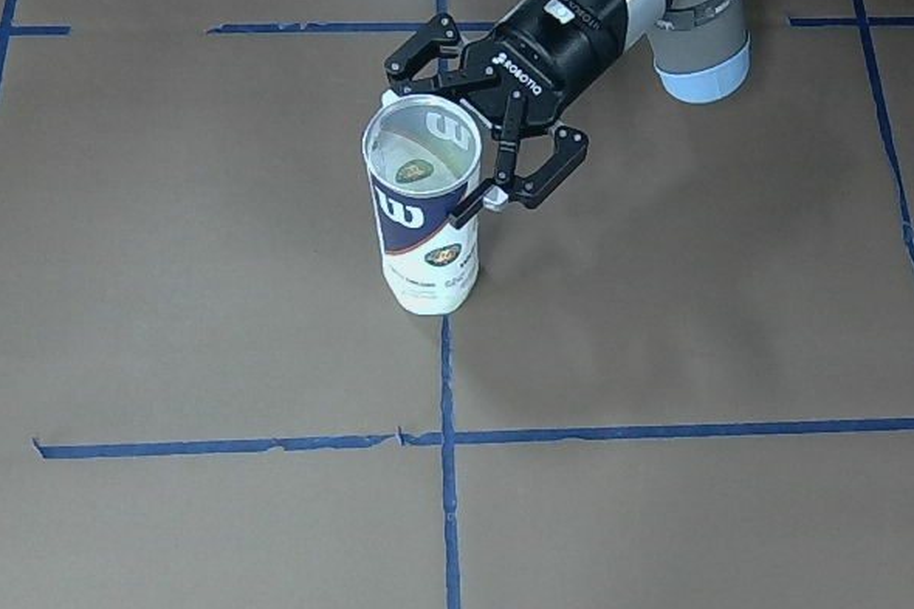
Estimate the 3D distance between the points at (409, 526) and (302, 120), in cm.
37.7
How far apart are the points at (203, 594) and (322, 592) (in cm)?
8.6
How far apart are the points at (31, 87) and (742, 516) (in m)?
0.713
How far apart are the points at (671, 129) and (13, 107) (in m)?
0.580
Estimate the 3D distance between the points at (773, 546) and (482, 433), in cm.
23.8
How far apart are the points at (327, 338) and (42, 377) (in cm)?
22.3
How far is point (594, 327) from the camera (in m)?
0.877
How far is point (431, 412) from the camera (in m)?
0.843
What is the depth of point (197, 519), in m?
0.801
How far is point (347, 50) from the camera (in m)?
0.977
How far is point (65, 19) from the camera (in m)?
0.976
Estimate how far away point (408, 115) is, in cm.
72.9
